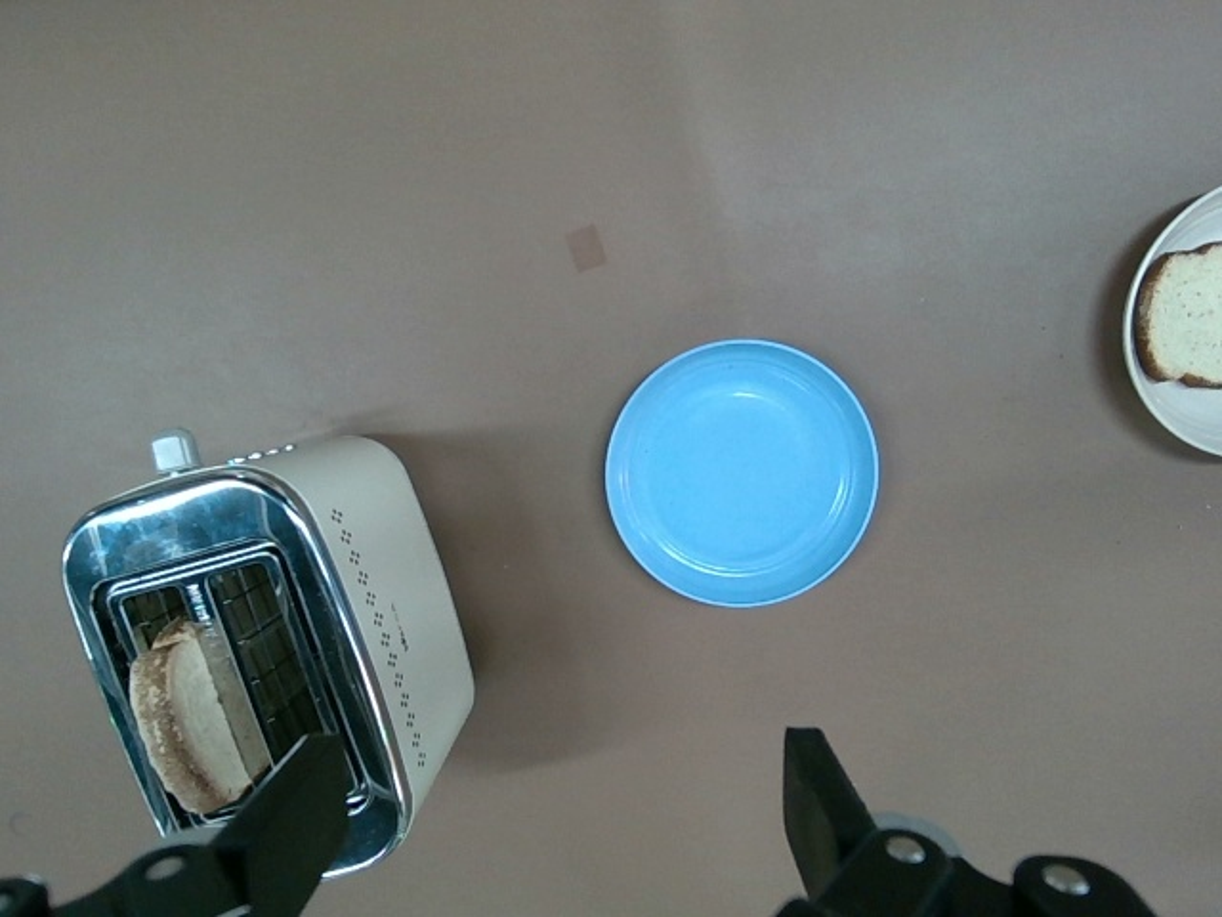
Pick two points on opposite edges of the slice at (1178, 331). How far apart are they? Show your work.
Real size ≈ 9.0 cm
Edges: (1178, 253), (1178, 381)
Size in the image = 381 − 253 = 128 px
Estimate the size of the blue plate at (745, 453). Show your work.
Real size ≈ 20.0 cm
Edges: (606, 473), (877, 473)
Size in the image = 877 − 606 = 271 px
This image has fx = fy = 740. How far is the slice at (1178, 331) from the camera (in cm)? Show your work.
Distance from the camera = focal length × real size ÷ size in the image = 740 × 9.0 ÷ 128 = 52.0 cm
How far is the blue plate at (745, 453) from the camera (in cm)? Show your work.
Distance from the camera = focal length × real size ÷ size in the image = 740 × 20.0 ÷ 271 = 54.6 cm
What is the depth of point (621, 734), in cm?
60.3
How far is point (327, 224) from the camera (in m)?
0.554
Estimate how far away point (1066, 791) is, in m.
0.594
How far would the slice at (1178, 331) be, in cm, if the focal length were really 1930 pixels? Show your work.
Distance from the camera = focal length × real size ÷ size in the image = 1930 × 9.0 ÷ 128 = 135.7 cm
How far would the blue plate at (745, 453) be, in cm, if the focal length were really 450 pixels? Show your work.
Distance from the camera = focal length × real size ÷ size in the image = 450 × 20.0 ÷ 271 = 33.2 cm
